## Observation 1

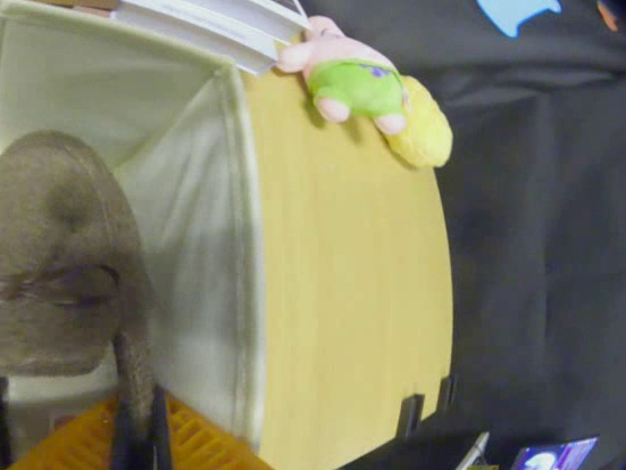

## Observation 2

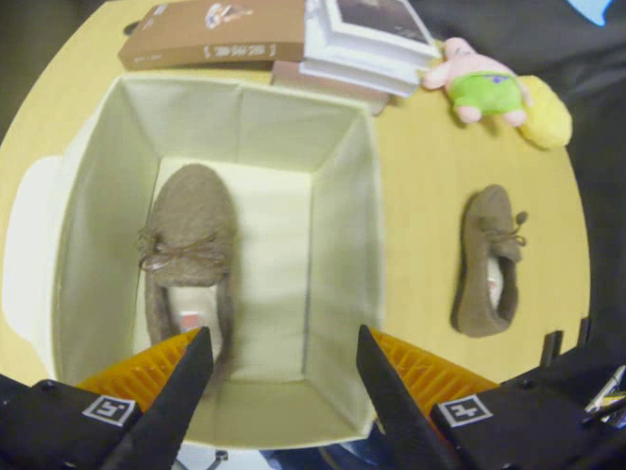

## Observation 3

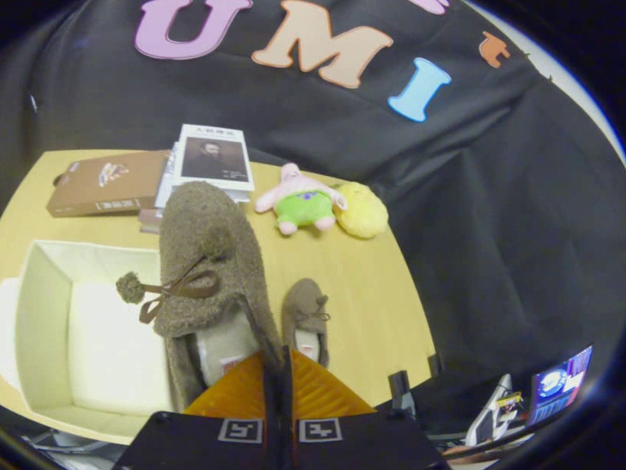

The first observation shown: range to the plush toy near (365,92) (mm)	463
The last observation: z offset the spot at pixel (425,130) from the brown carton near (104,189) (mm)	488
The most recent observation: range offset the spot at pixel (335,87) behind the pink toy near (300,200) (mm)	107
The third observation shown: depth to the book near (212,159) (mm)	509
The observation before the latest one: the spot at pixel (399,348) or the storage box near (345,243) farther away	storage box near (345,243)
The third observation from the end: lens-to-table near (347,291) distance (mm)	453
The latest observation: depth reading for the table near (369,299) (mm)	604
